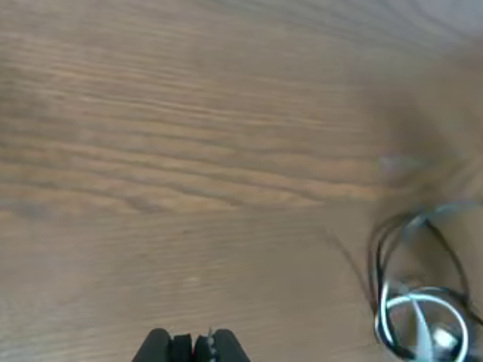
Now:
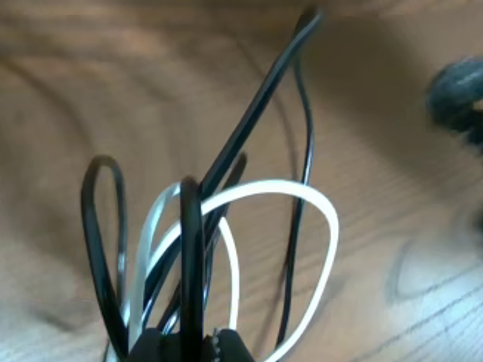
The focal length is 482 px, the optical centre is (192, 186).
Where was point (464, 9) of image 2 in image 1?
[473, 201]
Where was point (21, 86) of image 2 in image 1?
[190, 212]
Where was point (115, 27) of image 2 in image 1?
[247, 183]
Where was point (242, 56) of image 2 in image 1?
[321, 213]
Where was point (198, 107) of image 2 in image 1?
[291, 243]
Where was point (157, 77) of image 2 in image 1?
[268, 219]
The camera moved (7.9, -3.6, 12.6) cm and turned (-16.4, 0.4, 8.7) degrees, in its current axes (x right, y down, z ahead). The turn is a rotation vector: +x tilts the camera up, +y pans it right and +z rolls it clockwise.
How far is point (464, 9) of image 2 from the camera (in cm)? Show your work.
Same point in image 1: (473, 201)
Lens distortion: small
Without the rotation = (473, 201) rotated by (16.4, -0.4, -8.7) degrees = (470, 16)
Disparity in y = 16 - 9 = 7 px, too small to triangulate
Depth: about 46.0 cm
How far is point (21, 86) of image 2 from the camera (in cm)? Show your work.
Same point in image 1: (190, 212)
Lens distortion: small
Without the rotation = (190, 212) rotated by (16.4, -0.4, -8.7) degrees = (180, 73)
Disparity in x = 180 - 21 = 159 px
Pixels from centre = 180 - 192 = -12 px
Depth = (focal length * move right - pixels from centre * move ahead) / disparity = (482 * 7.9 - (-12) * 12.6) / 159 = (3807.8 - (-151.2)) / 159 = 3959 / 159 = 24.9 cm
